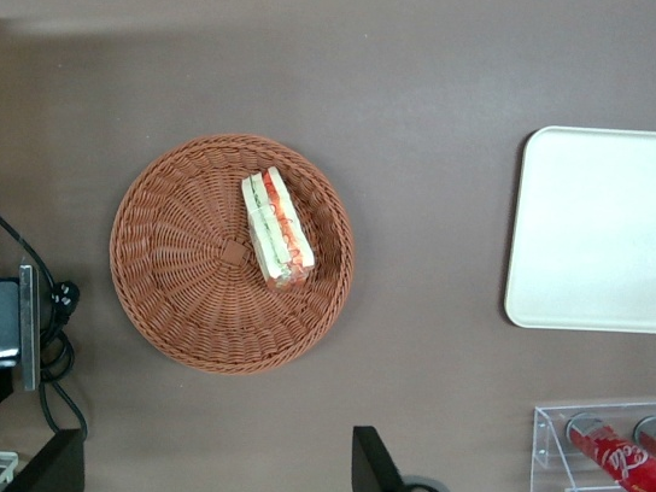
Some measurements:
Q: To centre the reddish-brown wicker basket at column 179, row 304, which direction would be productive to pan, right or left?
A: left
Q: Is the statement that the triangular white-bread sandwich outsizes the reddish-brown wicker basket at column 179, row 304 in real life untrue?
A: yes
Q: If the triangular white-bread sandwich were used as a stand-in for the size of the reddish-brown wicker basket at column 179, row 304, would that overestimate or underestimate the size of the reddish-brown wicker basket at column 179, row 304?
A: underestimate
